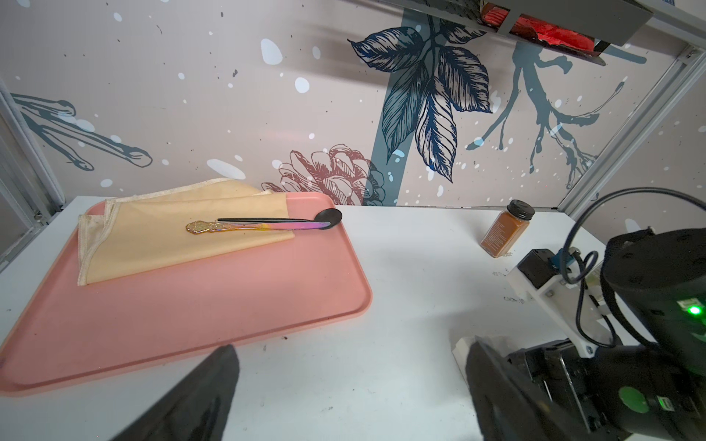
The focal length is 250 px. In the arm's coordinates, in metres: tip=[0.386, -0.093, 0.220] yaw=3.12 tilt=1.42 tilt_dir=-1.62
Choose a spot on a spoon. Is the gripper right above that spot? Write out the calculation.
Spoon: at (268, 225)
Going straight down, the gripper lands: below the picture
Offset right in the picture: about -0.107 m
Offset up in the picture: about 0.286 m
Picture right, in the arm's axes = (cos(yaw), sin(yaw)) = (cos(3.12), sin(3.12)) = (-1.000, 0.022)
Picture up, in the arm's axes = (-sin(yaw), cos(yaw)) = (-0.022, -1.000)
Move = offset right * picture right + offset up * picture up = -0.107 * (-1.000, 0.022) + 0.286 * (-0.022, -1.000) = (0.101, -0.288) m
New position = tip + move = (0.386, -0.093) + (0.101, -0.288) = (0.487, -0.381) m
Distance to move = sqrt(0.101^2 + (-0.288)^2) = 0.305 m
Lined up (within 0.02 m)? 0.305 >= 0.02, so no
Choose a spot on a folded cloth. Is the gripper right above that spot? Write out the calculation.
Folded cloth: at (172, 236)
Going straight down, the gripper lands: below the picture
Offset right in the picture: about -0.231 m
Offset up in the picture: about 0.231 m
Picture right, in the arm's axes = (cos(yaw), sin(yaw)) = (cos(3.12), sin(3.12)) = (-1.000, 0.022)
Picture up, in the arm's axes = (-sin(yaw), cos(yaw)) = (-0.022, -1.000)
Move = offset right * picture right + offset up * picture up = -0.231 * (-1.000, 0.022) + 0.231 * (-0.022, -1.000) = (0.226, -0.236) m
New position = tip + move = (0.386, -0.093) + (0.226, -0.236) = (0.612, -0.329) m
Distance to move = sqrt(0.226^2 + (-0.236)^2) = 0.327 m
Lined up (within 0.02 m)? 0.327 >= 0.02, so no
